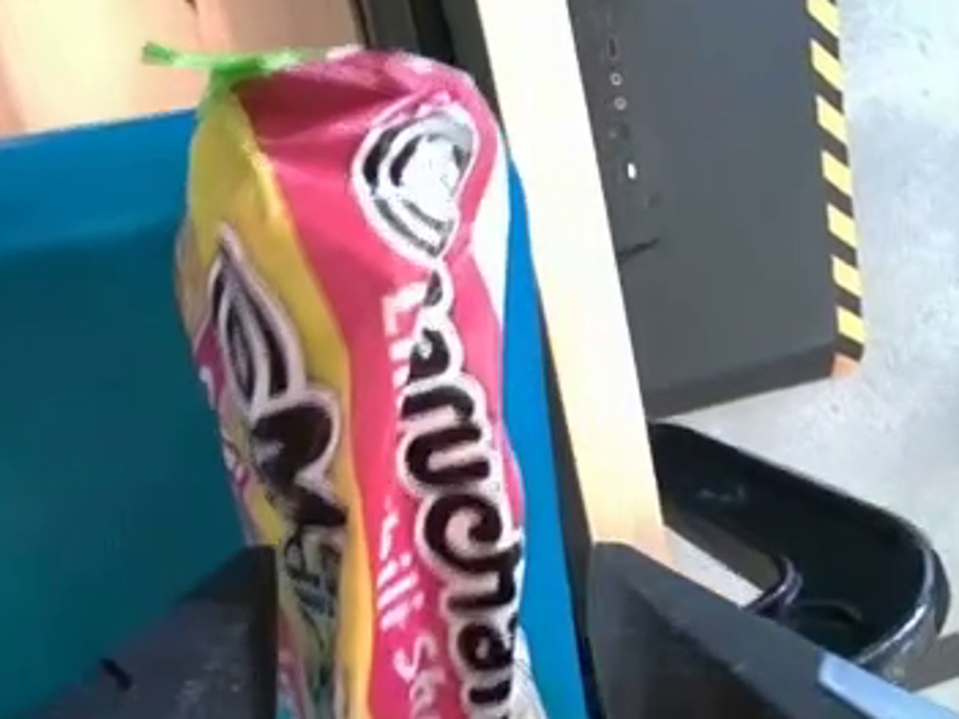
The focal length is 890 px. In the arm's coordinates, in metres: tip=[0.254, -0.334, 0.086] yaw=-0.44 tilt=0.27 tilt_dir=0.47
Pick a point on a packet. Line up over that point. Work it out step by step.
Packet: pixel (340, 255)
Going straight down, the gripper lands at: (446, 584)
Gap right in the picture: about -0.017 m
Gap up in the picture: about 0.038 m
Picture right, in the arm's axes = (cos(yaw), sin(yaw)) = (cos(-0.44), sin(-0.44)) = (0.905, -0.426)
Picture up, in the arm's axes = (-sin(yaw), cos(yaw)) = (0.426, 0.905)
Move = gap right * picture right + gap up * picture up = -0.017 * (0.905, -0.426) + 0.038 * (0.426, 0.905) = (0.001, 0.042) m
Target = tip + move = (0.254, -0.334) + (0.001, 0.042) = (0.255, -0.292) m
Length of the move = sqrt(0.001^2 + 0.042^2) = 0.042 m
Already lined up (within 0.02 m)? 0.042 >= 0.02, so no
